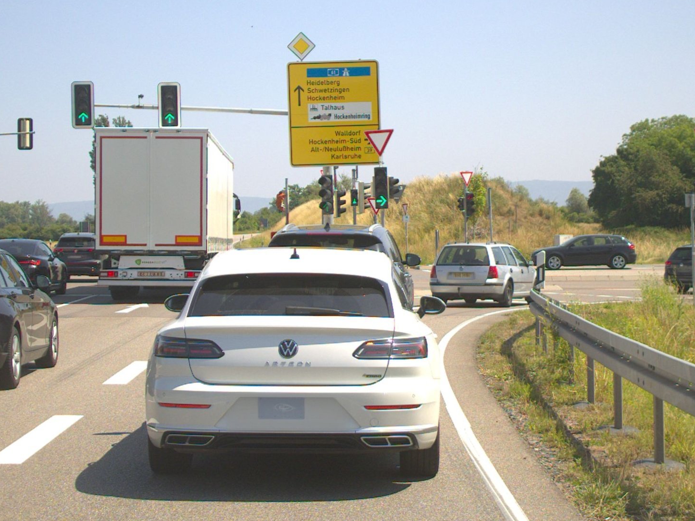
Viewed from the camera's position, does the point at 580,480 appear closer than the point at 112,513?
No

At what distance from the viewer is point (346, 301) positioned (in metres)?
9.60

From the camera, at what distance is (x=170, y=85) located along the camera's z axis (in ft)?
154

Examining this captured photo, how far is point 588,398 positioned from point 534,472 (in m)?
5.23

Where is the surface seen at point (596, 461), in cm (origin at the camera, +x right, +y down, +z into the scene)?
(173, 139, 1141)

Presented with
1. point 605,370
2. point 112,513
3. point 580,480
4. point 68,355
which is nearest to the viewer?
point 112,513

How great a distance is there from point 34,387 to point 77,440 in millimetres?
4565

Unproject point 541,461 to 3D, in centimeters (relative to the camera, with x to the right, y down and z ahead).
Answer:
(133, 136, 1121)

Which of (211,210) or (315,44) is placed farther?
(315,44)

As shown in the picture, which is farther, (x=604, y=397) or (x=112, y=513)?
(x=604, y=397)

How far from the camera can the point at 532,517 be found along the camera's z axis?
897 centimetres

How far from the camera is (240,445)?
9.21 m

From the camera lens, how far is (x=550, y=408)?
1488cm

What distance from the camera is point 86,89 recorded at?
47.1 meters

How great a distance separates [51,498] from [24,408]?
5.12 meters

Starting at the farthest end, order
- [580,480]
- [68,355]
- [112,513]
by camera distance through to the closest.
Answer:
[68,355] → [580,480] → [112,513]

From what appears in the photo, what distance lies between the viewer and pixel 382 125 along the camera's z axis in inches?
1868

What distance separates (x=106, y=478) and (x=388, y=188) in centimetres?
3783

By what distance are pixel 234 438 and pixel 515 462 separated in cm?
269

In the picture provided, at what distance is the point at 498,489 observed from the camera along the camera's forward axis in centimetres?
993

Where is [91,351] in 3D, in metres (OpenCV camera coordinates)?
(-3.34, 1.18, 21.33)

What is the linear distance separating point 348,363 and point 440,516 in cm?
100

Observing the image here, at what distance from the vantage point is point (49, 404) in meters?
14.8
